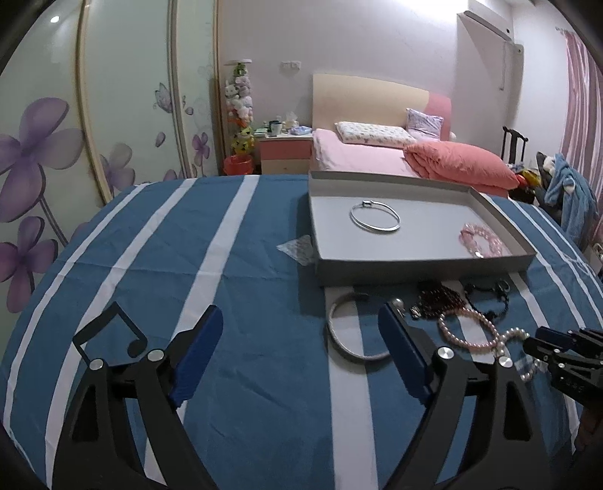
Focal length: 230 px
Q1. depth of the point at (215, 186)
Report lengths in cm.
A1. 39.3 cm

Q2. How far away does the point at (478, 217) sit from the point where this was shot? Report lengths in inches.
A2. 13.0 in

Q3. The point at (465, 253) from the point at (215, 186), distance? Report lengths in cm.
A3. 41.6 cm

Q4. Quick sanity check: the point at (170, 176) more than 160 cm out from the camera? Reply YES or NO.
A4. NO

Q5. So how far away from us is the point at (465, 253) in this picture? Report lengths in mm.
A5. 254 mm

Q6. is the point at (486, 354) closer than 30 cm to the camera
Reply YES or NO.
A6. YES

